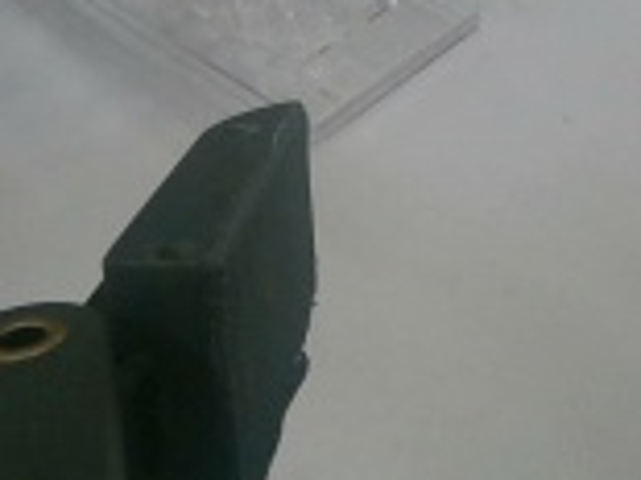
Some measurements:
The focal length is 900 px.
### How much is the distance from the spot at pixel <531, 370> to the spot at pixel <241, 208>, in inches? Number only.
6

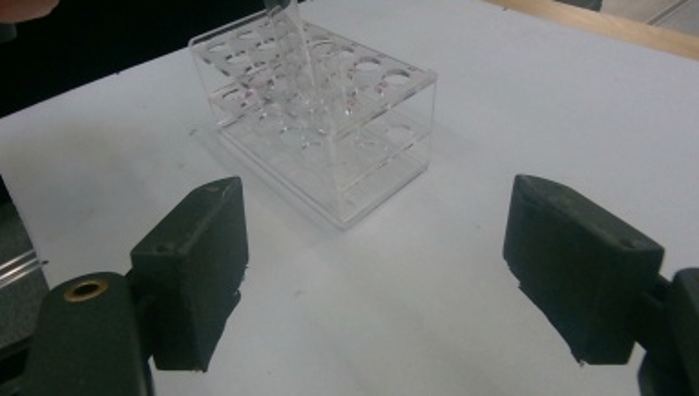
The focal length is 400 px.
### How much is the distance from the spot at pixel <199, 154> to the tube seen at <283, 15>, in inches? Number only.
6

